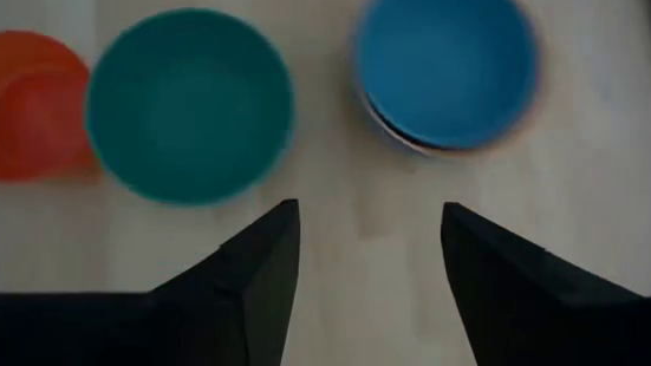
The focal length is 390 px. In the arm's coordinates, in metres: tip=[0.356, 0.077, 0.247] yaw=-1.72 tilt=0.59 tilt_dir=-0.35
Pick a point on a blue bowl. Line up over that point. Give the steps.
Blue bowl: pixel (447, 45)
Spot straight below the gripper: (302, 233)
Gap right in the image ≈ 0.117 m
Gap up in the image ≈ 0.158 m
Image right, in the arm's axes = (cos(yaw), sin(yaw)) = (cos(-1.72), sin(-1.72)) = (-0.149, -0.989)
Image up, in the arm's axes = (-sin(yaw), cos(yaw)) = (0.989, -0.149)
Move = gap right × image right + gap up × image up = 0.117 × (-0.149, -0.989) + 0.158 × (0.989, -0.149) = (0.139, -0.139) m
Goal = tip + move = (0.356, 0.077) + (0.139, -0.139) = (0.495, -0.062) m
Distance to move = √(0.139² + (-0.139)²) = 0.197 m
Lined up before the move (within 0.02 m)? 0.197 ≥ 0.02, so no
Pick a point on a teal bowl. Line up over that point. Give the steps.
Teal bowl: pixel (189, 102)
Spot straight below the gripper: (302, 233)
Gap right in the image ≈ -0.100 m
Gap up in the image ≈ 0.107 m
Image right, in the arm's axes = (cos(yaw), sin(yaw)) = (cos(-1.72), sin(-1.72)) = (-0.149, -0.989)
Image up, in the arm's axes = (-sin(yaw), cos(yaw)) = (0.989, -0.149)
Move = gap right × image right + gap up × image up = -0.100 × (-0.149, -0.989) + 0.107 × (0.989, -0.149) = (0.121, 0.083) m
Goal = tip + move = (0.356, 0.077) + (0.121, 0.083) = (0.477, 0.160) m
Distance to move = √(0.121² + 0.083²) = 0.147 m
Lined up before the move (within 0.02 m)? 0.147 ≥ 0.02, so no
